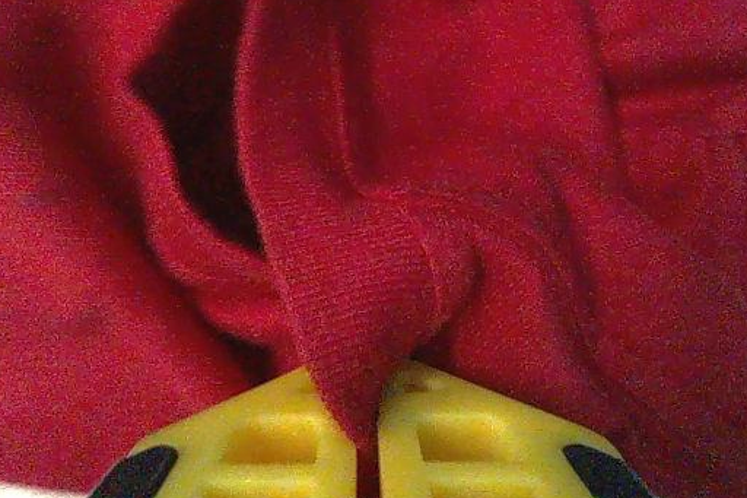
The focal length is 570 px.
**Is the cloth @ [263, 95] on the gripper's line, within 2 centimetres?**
No.

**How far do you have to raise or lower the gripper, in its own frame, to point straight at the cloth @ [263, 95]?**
4.3 centimetres up.

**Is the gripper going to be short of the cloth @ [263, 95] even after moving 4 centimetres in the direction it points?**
No.

